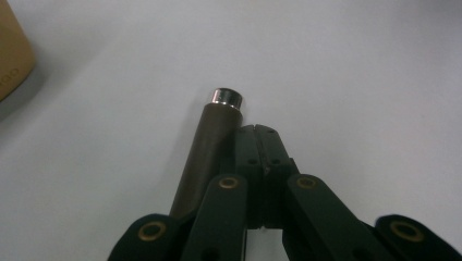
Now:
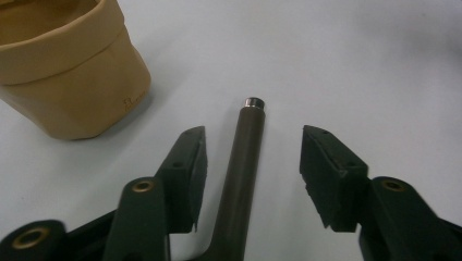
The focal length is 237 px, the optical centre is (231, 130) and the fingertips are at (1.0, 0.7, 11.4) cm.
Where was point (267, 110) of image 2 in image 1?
[245, 109]
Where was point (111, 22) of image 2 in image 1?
out of view
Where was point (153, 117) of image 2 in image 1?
[44, 112]
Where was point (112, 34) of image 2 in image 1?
out of view
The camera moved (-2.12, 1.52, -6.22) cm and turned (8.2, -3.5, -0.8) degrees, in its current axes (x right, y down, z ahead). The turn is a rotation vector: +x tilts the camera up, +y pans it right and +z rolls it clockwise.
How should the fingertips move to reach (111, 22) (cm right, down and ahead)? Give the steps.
Same point in image 1: out of view, so can't triangulate
Depth ~ 12.1 cm
Right of the camera = (x - centre x) * depth / focal length = (111 - 231) * 12.1 / 237 = -6.1 cm
Down from the camera = (y - centre y) * depth / focal length = (22 - 130) * 12.1 / 237 = -5.5 cm
Offset = (right, down, depth) - fingertips = (-6.1, -5.5, 12.1) - (1.0, 0.7, 11.4) = (-7.1, -6.2, 0.7) cm
Would closing now pinch that exact spot? no
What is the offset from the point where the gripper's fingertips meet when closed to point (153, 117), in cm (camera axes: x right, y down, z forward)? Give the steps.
Same point in image 1: (44, 112)
Lens distortion: small
With the camera's turn undone = (44, 112) rotated by (-8.2, 3.5, 0.8) degrees = (67, 144)
Shift in x = 67 - 153 = -86 px
Pixels from centre = 67 - 231 = -164 px
Depth = (focal length * move right - pixels from centre * move ahead) / shift = (237 * (-2.12) - (-164) * (-6.22)) / (-86) = (-502.44 - 1020.08) / (-86) = -1522.52 / (-86) = 17.7 cm
Right of the camera = (x - centre x) * depth / focal length = (153 - 231) * 17.7 / 237 = -5.8 cm
Down from the camera = (y - centre y) * depth / focal length = (117 - 130) * 17.7 / 237 = -1.0 cm
Offset = (right, down, depth) - fingertips = (-5.8, -1.0, 17.7) - (1.0, 0.7, 11.4) = (-6.8, -1.7, 6.3) cm
Would closing now pinch that exact spot? no
